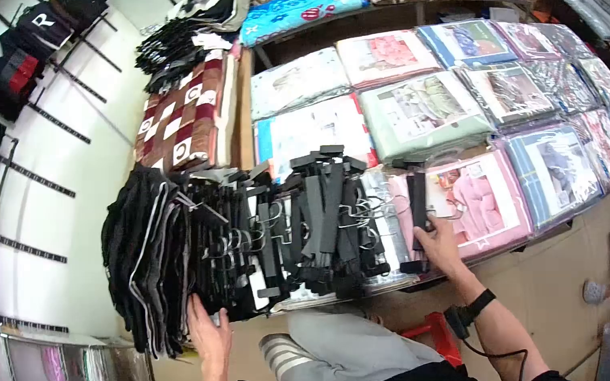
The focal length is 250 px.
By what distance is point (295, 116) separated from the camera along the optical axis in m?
0.807

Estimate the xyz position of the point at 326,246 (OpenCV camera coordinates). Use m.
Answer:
(0.041, 0.107, 0.463)

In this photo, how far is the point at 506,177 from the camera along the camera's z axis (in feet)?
1.676

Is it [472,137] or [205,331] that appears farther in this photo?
[472,137]

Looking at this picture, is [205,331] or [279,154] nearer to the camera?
[205,331]

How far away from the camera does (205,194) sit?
1.971ft

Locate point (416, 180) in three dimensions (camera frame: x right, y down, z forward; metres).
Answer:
(0.283, -0.026, 0.583)

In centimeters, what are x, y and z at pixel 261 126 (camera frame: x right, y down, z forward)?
(-15.1, -22.5, 83.4)

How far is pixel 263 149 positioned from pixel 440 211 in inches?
22.08

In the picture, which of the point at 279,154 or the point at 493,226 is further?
the point at 279,154

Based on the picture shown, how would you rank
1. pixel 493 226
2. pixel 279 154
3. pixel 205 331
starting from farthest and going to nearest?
pixel 279 154 > pixel 493 226 > pixel 205 331

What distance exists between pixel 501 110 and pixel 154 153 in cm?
119.9

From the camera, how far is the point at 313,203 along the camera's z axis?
1.689 ft

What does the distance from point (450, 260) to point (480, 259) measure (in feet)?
0.594

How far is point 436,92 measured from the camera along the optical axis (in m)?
0.644

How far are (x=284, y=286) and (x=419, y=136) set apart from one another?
21.28 inches

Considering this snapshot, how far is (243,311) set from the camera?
0.614m

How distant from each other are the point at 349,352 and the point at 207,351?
320 millimetres

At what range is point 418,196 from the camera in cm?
55.9

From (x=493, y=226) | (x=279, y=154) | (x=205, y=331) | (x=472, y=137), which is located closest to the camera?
(x=205, y=331)

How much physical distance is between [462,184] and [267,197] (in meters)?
0.532

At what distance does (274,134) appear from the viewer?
2.603 ft

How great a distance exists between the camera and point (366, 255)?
0.509m
